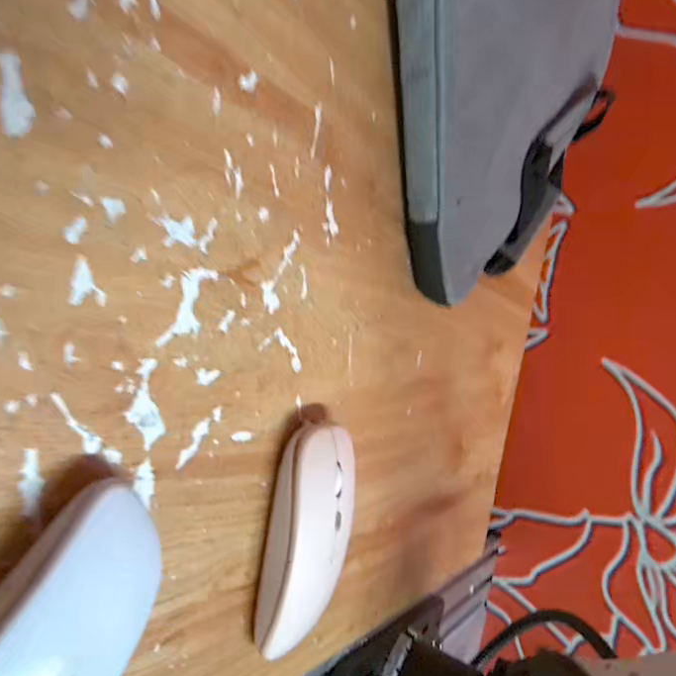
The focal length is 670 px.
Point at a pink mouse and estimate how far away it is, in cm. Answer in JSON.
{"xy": [307, 539], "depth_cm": 31.0}
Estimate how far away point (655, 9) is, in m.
0.725
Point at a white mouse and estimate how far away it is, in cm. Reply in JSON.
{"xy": [72, 621], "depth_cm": 19.3}
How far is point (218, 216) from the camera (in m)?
0.248
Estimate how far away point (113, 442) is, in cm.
22.5
